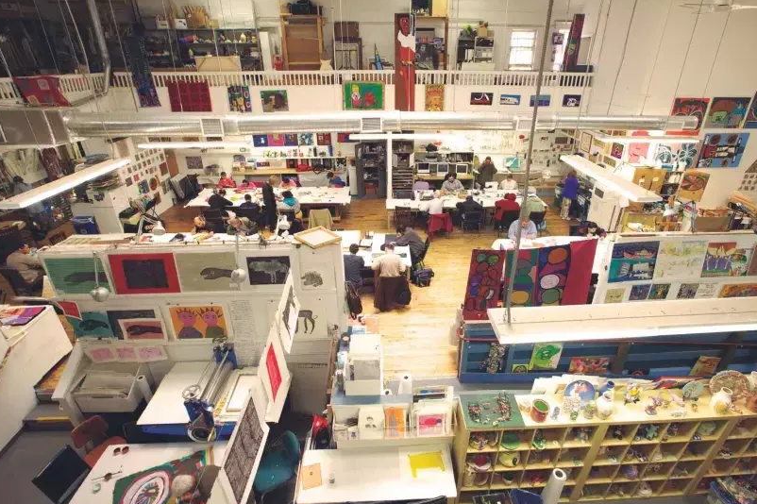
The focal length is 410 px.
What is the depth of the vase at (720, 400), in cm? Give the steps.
Opposite edges: (721, 388), (721, 414)
Actual size ≈ 26.2 cm
Size in pixels = 414 - 388 = 26 px
Distance = focal length * actual size / size in pixels = 410 * 26.2 / 26 = 413.2 cm
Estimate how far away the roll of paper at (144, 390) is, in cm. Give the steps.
Opposite edges: (138, 375), (150, 400)
Actual size ≈ 31.8 cm
Size in pixels = sqrt((150 - 138)^2 + (400 - 375)^2) = 28 px
Distance = focal length * actual size / size in pixels = 410 * 31.8 / 28 = 465.6 cm
